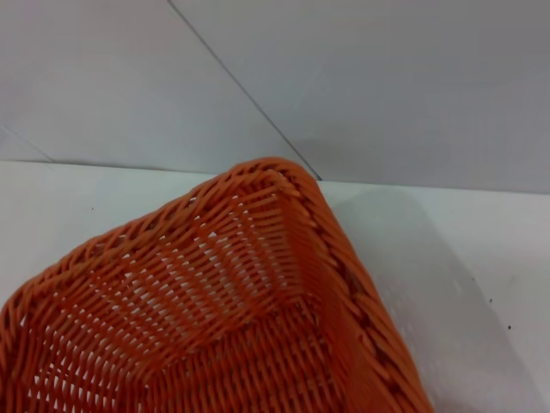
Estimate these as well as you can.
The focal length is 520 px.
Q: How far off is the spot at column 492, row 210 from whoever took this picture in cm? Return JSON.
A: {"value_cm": 31.6}
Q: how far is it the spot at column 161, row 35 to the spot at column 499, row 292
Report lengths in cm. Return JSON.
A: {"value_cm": 23.2}
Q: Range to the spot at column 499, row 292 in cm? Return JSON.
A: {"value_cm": 29.0}
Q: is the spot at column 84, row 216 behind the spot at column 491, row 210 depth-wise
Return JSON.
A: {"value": true}
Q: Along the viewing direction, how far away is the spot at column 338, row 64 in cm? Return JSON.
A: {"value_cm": 24.6}
